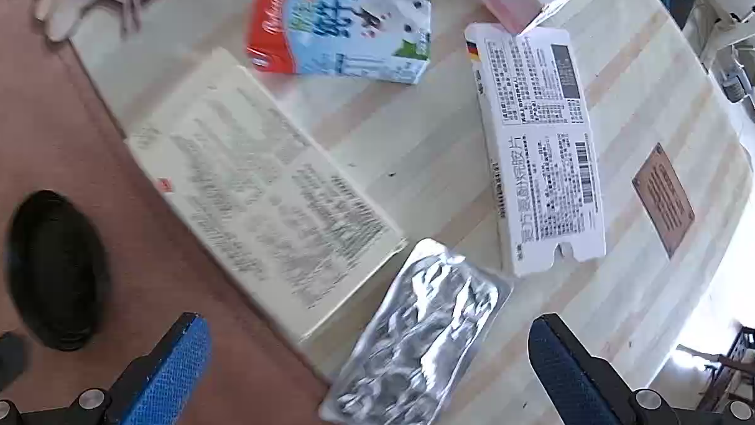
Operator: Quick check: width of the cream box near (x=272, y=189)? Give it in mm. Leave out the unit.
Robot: 80
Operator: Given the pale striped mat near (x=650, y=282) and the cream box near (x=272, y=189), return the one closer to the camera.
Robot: cream box
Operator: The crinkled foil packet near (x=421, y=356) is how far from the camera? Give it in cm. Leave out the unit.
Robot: 20.1
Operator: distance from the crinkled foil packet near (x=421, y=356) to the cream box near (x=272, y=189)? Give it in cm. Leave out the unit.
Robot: 12.2
